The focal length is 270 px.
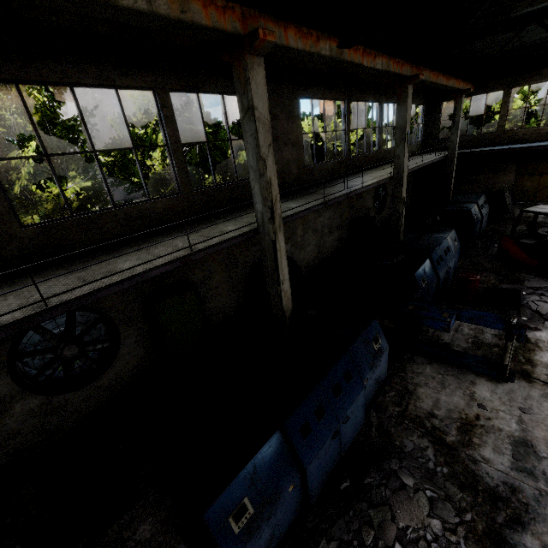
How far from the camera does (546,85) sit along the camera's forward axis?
168 feet

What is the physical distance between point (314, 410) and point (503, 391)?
491 cm

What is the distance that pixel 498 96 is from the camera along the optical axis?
2403 cm

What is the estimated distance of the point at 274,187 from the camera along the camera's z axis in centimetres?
651

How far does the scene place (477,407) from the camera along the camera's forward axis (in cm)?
612

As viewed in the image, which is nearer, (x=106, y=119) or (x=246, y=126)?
(x=246, y=126)

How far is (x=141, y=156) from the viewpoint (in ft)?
54.1

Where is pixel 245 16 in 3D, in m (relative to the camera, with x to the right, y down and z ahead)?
(-0.54, -4.80, 5.11)

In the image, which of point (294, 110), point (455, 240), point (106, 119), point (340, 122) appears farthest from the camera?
point (106, 119)

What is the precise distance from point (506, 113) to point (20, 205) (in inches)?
1106

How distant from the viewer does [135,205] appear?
280 inches

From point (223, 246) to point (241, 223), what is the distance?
1.48 metres

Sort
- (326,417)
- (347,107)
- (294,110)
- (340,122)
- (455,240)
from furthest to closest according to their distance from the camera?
(340,122) → (347,107) → (455,240) → (294,110) → (326,417)

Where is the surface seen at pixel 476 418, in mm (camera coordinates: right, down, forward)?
(4354, 3102, 5891)

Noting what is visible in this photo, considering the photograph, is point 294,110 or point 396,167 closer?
point 294,110

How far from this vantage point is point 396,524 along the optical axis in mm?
4219

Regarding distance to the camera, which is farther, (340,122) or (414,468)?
(340,122)

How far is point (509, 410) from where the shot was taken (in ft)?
19.5

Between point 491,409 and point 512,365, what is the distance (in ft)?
5.92

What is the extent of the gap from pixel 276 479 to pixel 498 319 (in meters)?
5.86

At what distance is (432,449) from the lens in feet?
17.8

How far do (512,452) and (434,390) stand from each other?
1.67 m

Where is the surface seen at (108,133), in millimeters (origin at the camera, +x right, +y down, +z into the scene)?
(-38303, -32563, 63344)
